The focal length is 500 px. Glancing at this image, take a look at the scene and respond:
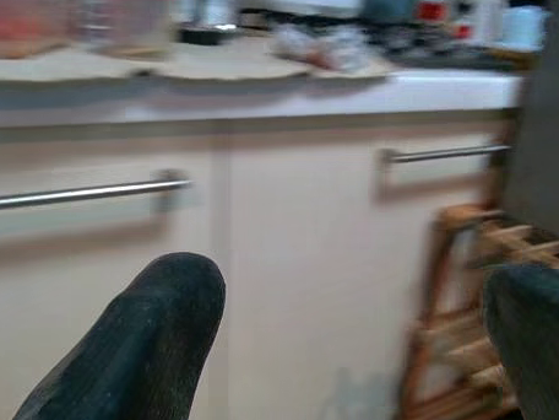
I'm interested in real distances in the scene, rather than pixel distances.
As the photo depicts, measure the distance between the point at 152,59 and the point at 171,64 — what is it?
0.86 inches

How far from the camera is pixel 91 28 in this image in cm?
49.0

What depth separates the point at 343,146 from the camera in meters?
0.529

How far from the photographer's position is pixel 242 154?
47.3 cm

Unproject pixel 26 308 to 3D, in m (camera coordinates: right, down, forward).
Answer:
(-0.214, 0.084, 0.427)

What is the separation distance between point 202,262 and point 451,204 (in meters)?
0.614

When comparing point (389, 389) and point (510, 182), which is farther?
point (389, 389)

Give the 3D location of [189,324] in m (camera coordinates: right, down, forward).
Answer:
(-0.015, 0.019, 0.083)

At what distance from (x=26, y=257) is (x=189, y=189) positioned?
0.144 m

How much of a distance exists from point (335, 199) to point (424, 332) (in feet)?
0.916

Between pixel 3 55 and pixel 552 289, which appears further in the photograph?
pixel 3 55

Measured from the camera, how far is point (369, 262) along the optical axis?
62.4cm

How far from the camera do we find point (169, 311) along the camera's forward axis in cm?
7.5

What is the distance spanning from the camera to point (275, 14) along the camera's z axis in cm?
86.4

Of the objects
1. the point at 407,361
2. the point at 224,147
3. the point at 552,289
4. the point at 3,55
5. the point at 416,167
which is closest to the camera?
the point at 552,289

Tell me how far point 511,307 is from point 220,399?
1.825 feet

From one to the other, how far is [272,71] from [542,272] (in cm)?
39.0

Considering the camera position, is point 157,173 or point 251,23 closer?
point 157,173

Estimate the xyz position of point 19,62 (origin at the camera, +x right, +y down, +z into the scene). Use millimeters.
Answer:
(-193, -109, 380)

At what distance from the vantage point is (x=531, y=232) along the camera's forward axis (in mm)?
609

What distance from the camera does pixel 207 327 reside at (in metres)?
0.094

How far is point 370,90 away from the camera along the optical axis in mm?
503

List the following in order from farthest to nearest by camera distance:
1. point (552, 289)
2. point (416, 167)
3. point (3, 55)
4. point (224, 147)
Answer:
point (416, 167) > point (224, 147) > point (3, 55) > point (552, 289)
